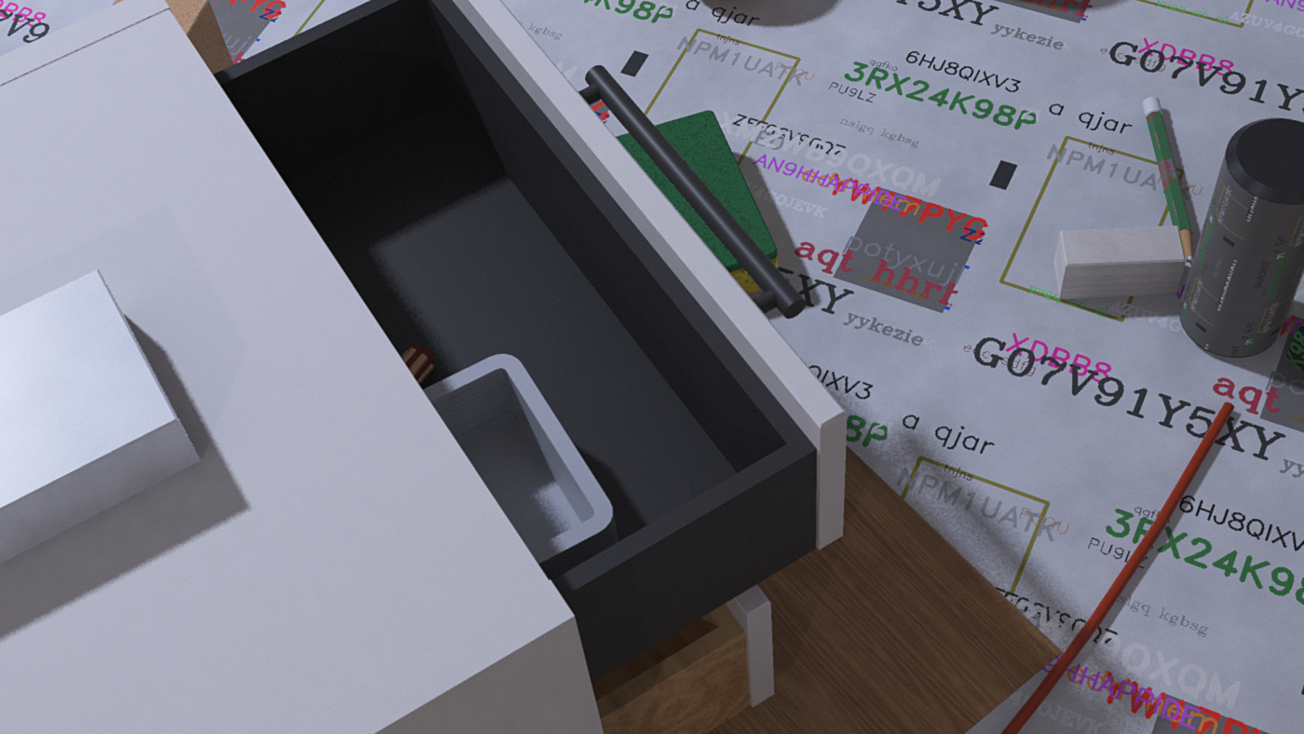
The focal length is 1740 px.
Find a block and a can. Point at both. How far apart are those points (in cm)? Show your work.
Block: at (1119, 262), depth: about 91.5 cm
Can: at (1249, 243), depth: about 83.5 cm
Gap in the image plane: about 4.1 cm
Depth gap = 91.5 - 83.5 = 8.0 cm
Straight-line distance = sqrt(gap in the image plane^2 + depth gap^2) = sqrt(4.1^2 + 8.0^2) = 9.0 cm
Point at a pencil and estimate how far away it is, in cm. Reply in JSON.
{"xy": [1168, 172], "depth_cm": 97.4}
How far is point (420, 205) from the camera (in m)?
0.836
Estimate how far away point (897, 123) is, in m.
1.021
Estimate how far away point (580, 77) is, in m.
1.061
